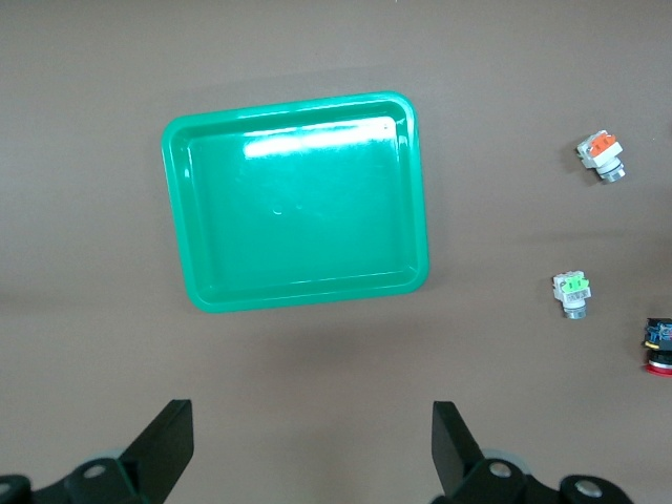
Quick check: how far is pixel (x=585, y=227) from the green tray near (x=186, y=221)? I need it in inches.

Somewhere around 21.6 inches.

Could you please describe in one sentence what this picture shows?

A shiny green tray lies on a plain greyish-brown surface with a few small objects to its right, two of them mostly white and one dark with a red base, while black gripper fingers show at the bottom edge.

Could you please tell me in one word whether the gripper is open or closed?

Open

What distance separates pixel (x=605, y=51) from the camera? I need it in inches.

Pixel (x=605, y=51) sits about 20.7 inches away.

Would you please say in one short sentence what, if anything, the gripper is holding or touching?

The gripper isn't holding or touching anything.

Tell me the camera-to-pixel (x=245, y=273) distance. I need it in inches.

Looks like 22.9 inches.

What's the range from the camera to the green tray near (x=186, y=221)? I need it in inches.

Around 21.3 inches.

